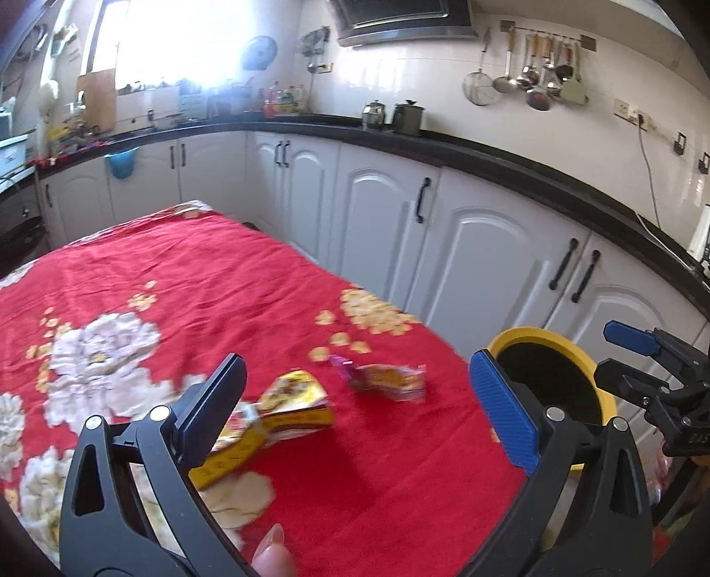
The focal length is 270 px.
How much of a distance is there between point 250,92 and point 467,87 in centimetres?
150.6

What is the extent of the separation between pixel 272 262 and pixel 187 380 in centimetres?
20.5

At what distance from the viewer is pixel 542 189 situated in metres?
0.440

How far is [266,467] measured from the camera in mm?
151

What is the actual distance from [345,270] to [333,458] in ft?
2.942

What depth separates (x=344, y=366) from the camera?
0.210 metres

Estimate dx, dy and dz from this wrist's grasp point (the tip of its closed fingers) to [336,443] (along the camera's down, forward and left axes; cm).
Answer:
(8.5, 4.8, 1.3)

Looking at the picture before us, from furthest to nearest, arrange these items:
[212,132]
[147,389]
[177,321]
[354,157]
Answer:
1. [212,132]
2. [354,157]
3. [177,321]
4. [147,389]

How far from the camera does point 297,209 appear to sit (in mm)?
1171

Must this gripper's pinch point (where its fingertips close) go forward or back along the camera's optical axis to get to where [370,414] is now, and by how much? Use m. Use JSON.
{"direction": "forward", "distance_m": 0.073}

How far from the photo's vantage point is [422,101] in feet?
3.625

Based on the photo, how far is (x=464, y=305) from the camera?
0.699 metres

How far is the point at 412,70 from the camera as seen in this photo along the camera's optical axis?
1.063m

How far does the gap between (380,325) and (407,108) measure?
1.144 meters

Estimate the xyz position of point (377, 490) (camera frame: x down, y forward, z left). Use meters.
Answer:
(0.144, 0.149, -0.016)

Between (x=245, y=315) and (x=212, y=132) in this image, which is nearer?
(x=245, y=315)

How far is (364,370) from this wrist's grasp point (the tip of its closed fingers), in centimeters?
9.3

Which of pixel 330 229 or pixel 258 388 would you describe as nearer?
pixel 258 388

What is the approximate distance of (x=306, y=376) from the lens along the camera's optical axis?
0.195 m

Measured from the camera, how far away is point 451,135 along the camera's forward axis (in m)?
1.075

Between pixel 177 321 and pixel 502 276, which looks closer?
pixel 177 321

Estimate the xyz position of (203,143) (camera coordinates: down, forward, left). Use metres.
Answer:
(-0.756, 1.179, 0.816)

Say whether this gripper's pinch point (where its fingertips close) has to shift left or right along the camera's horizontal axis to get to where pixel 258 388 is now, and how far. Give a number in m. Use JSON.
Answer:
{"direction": "left", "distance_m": 0.080}

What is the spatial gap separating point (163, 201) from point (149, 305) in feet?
4.225

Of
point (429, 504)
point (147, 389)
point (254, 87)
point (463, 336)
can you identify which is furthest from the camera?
point (254, 87)

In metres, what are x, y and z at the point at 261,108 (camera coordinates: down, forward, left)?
(-1.239, 1.574, 0.659)

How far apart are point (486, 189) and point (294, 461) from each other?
24.74 inches
